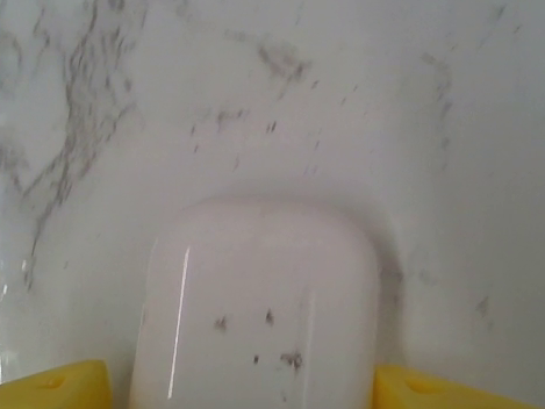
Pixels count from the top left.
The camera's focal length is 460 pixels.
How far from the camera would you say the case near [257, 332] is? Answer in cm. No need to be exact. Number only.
9

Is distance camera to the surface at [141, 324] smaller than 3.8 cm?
No.

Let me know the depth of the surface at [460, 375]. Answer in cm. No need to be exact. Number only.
10

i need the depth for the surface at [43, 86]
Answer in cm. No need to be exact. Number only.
11

